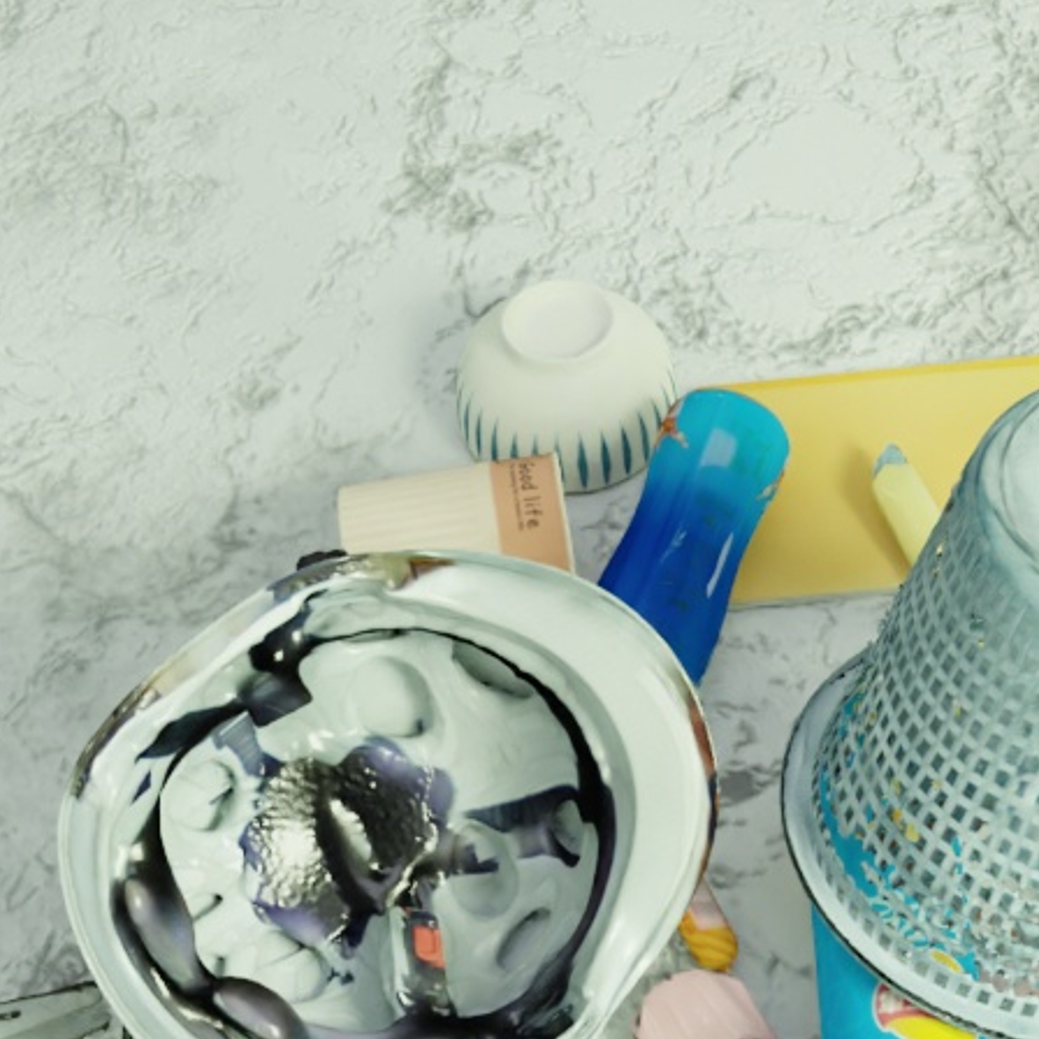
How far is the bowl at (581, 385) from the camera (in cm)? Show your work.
Endpoints: (455, 388), (679, 390)
Real span ≈ 11.5 cm
Apparent span = √((679 - 455)² + (390 - 388)²) = 224 px
Focal length ≈ 2130 px
Depth = focal length × real span / apparent span = 2130 × 11.5 / 224 = 109.4 cm
